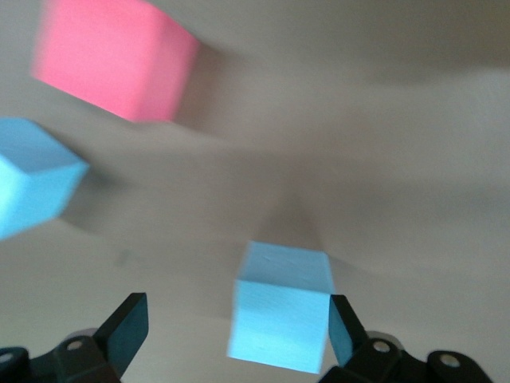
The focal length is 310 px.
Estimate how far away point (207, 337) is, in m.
0.272
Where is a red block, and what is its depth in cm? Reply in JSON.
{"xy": [115, 59], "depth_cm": 16.5}
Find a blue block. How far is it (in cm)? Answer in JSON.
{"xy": [283, 307], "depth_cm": 18.7}
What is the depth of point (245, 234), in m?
0.244
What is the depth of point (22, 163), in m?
0.201
